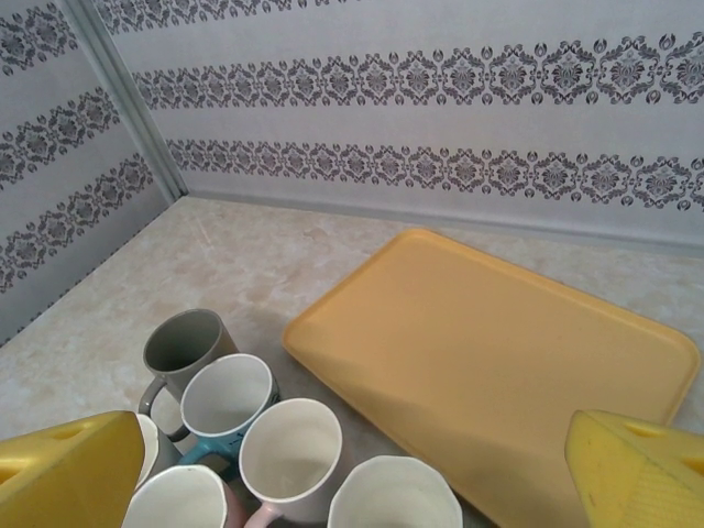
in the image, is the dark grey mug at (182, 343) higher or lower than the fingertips Higher.
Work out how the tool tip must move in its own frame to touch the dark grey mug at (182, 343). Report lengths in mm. 180 mm to the left, then 198 mm down, then 309 mm forward.
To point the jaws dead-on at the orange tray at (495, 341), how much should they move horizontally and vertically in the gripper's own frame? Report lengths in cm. 15.9 cm to the right, then 20.8 cm down.
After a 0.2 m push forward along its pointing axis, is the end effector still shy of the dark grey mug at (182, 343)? Yes.
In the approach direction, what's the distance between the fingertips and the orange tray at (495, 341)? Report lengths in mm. About 326 mm.
